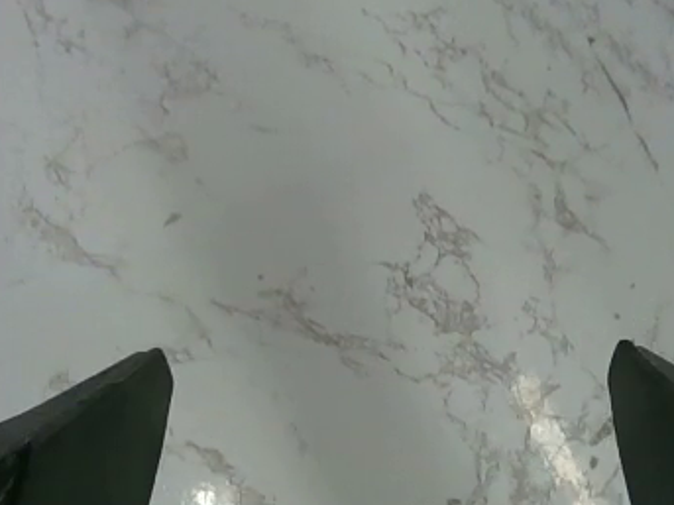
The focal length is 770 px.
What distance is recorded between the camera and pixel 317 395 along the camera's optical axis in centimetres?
45.7

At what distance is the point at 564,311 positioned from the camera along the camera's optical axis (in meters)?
0.48

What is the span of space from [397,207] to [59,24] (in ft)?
0.76

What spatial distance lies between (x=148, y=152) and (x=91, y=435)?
0.38 m

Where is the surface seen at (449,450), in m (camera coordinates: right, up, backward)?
(0.068, -0.120, -0.459)

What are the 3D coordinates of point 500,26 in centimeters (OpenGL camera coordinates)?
(10.8, 14.9, -50.3)

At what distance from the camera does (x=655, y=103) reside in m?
0.50

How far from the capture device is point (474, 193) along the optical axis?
0.48 meters

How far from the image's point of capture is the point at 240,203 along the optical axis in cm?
47.1

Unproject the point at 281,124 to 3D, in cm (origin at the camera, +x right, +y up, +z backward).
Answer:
(-3.3, 7.9, -48.1)

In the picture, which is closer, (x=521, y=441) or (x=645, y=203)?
(x=521, y=441)

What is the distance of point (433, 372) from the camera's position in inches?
18.31

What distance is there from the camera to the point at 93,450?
0.12 metres

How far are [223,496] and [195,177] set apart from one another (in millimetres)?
187

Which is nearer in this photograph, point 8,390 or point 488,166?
point 8,390

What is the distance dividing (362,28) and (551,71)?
0.13 m

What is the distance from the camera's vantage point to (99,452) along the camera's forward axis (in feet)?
0.38

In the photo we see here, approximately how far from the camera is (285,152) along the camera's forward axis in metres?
0.48

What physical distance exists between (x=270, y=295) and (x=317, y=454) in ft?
0.32
